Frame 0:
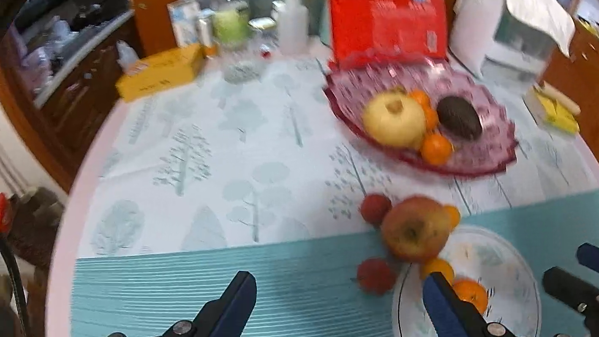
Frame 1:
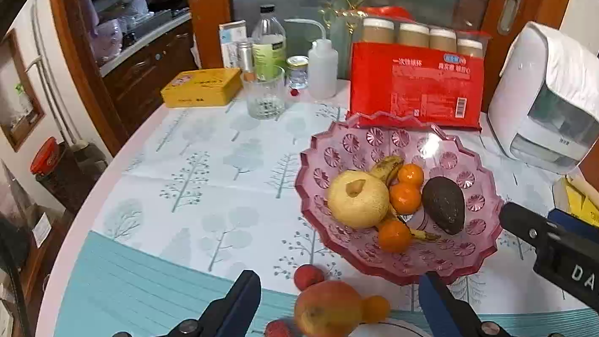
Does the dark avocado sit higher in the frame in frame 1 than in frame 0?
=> no
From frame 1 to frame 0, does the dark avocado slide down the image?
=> no
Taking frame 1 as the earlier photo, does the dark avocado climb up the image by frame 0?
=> yes
